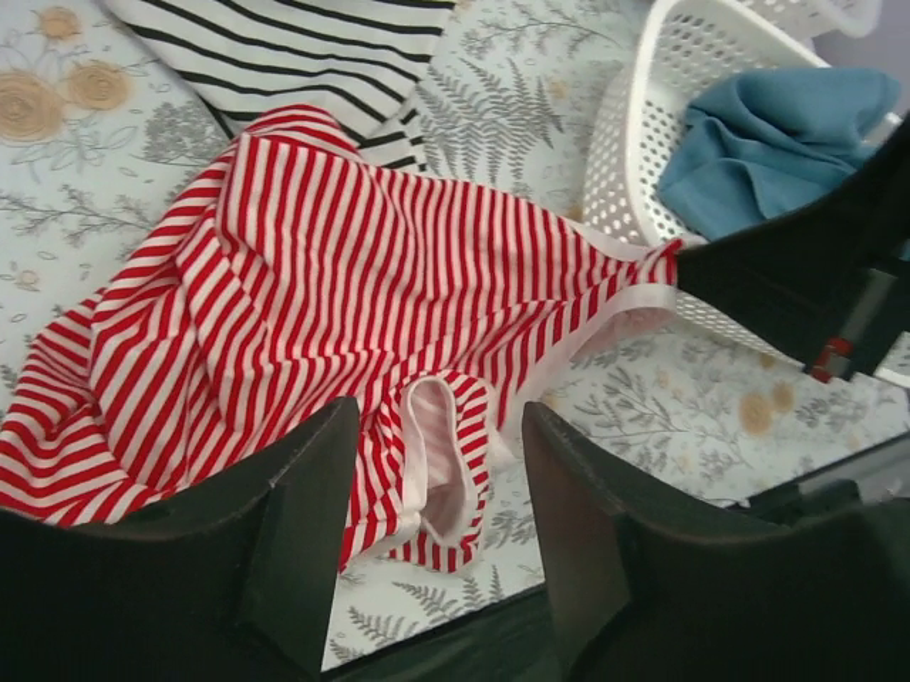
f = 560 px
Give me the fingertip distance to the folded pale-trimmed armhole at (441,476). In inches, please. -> 6.5 in
